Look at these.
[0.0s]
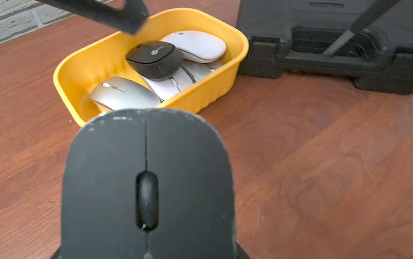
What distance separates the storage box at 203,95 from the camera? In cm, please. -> 30.2 cm
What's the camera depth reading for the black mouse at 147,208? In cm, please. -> 6.8 cm
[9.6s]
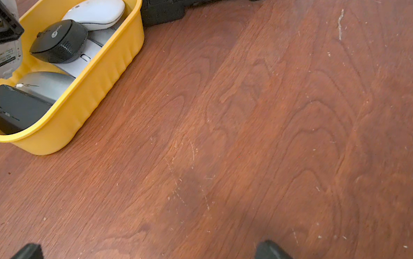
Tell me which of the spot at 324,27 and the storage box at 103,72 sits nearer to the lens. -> The storage box at 103,72
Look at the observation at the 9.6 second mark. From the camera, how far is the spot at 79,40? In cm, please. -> 27.6 cm
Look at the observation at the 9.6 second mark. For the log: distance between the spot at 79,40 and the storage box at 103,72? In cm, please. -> 6.5 cm
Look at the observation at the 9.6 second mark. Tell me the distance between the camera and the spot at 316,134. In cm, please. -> 26.6 cm
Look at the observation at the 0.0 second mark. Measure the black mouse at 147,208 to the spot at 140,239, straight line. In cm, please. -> 0.8 cm
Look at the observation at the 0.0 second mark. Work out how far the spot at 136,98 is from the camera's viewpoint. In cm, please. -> 30.8 cm
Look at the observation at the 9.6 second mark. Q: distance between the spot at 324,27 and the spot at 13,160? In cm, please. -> 41.8 cm
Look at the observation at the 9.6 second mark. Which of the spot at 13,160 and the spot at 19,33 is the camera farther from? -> The spot at 13,160
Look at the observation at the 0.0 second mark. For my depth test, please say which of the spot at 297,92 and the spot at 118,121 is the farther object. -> The spot at 297,92
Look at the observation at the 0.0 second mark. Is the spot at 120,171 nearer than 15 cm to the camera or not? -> Yes
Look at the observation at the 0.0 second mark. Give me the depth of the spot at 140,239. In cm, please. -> 6.5 cm
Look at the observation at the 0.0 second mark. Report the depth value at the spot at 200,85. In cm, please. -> 27.7 cm
